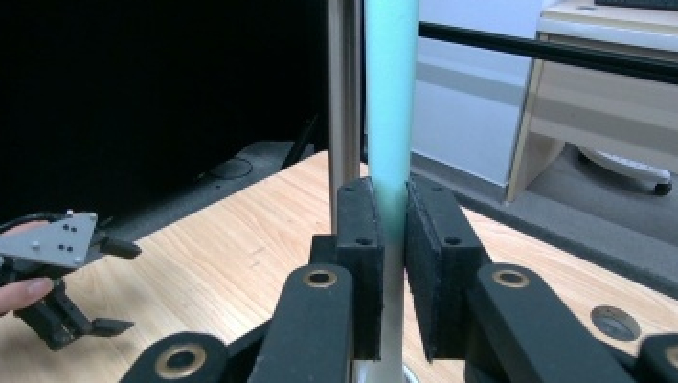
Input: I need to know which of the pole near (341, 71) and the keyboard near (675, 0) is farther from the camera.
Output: The keyboard is deeper.
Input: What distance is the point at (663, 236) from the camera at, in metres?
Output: Approximately 1.522 m.
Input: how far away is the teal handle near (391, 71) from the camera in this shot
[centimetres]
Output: That's 8.7 cm.
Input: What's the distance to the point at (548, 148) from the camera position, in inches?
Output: Somewhere near 72.8 in.
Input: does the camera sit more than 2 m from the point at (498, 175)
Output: No.
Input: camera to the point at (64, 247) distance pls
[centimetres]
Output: Close to 38.7 cm.
